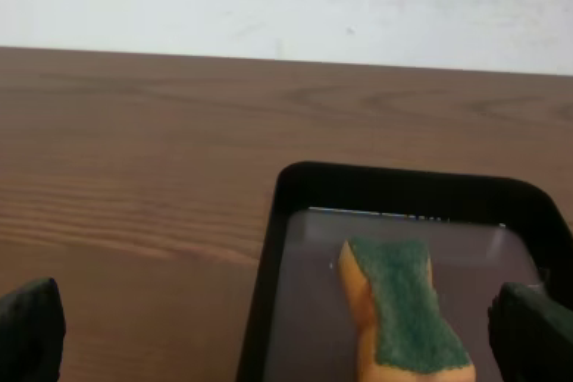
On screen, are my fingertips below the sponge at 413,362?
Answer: no
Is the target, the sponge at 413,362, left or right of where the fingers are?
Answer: right
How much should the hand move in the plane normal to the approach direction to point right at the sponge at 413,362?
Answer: right 6.6 cm; down 12.8 cm
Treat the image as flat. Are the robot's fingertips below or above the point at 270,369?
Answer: above
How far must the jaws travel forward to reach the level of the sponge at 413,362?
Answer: around 8.8 cm
